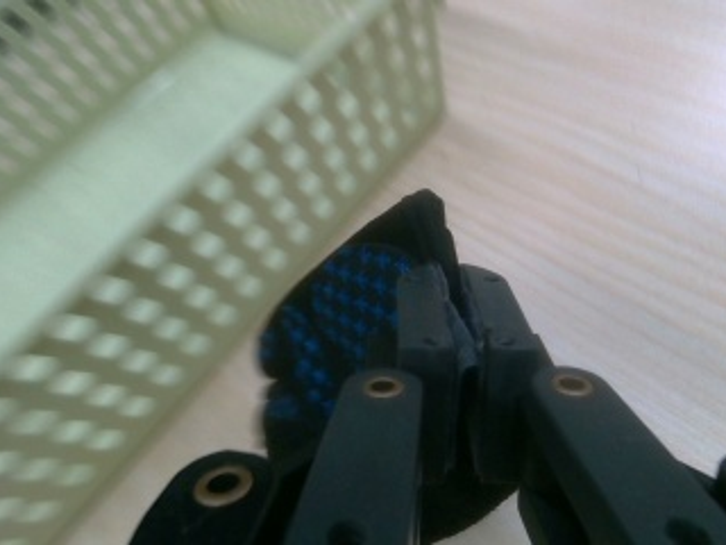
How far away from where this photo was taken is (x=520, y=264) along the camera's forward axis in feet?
0.625

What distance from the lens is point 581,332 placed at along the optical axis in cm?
17.2

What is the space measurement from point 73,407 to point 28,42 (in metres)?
0.217

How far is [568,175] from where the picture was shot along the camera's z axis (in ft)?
0.660

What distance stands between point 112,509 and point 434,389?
0.573ft

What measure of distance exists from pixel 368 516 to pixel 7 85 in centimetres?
32.3

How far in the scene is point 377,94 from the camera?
20.5 cm

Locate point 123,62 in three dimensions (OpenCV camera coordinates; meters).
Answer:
(-0.147, -0.129, 0.314)

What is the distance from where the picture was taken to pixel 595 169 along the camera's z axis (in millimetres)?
199

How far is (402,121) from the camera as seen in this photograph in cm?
22.6

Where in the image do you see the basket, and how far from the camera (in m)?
(146, 228), 0.152 m

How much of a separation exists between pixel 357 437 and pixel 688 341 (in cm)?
15.0

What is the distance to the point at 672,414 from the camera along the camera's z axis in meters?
0.152

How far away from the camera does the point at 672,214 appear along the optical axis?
0.593 feet

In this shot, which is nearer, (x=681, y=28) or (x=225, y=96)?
(x=681, y=28)

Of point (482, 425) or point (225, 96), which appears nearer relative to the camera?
point (482, 425)

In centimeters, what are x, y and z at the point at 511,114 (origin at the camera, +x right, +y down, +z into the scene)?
(6.9, -7.3, 22.3)

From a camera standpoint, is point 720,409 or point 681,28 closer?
point 720,409

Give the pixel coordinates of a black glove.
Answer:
[359, 312]
